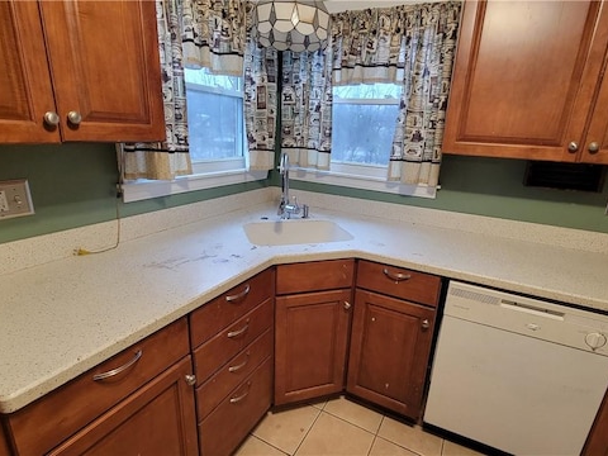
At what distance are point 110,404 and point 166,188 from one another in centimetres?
100

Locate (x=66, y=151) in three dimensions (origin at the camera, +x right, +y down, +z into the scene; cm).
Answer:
(-87, -28, 126)

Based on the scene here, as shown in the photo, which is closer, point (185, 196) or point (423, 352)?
point (423, 352)

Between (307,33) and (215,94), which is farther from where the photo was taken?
(215,94)

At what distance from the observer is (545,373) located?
1.24m

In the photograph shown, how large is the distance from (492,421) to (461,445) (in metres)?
0.27

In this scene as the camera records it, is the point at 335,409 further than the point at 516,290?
Yes

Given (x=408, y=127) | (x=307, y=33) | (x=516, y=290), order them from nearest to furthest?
(x=516, y=290) → (x=307, y=33) → (x=408, y=127)

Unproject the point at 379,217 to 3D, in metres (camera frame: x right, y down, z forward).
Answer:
(0.47, -0.07, 2.02)

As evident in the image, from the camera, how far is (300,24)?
4.74 feet

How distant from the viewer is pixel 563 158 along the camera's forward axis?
1.29m

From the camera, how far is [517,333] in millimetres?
1255

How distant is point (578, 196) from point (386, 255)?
988 mm

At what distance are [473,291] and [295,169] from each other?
1.32m

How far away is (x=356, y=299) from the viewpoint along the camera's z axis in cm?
160

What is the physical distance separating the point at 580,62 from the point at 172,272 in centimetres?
170

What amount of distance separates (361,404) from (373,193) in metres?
1.20

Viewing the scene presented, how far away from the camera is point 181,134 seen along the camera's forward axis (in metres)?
1.50

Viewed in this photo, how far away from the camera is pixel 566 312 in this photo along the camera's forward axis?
116 centimetres

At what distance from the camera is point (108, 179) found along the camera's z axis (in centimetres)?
141

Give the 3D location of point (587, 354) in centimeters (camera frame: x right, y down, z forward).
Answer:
(103, 46, 116)

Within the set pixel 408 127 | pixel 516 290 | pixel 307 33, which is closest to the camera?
pixel 516 290

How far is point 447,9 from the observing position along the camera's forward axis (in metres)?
1.54
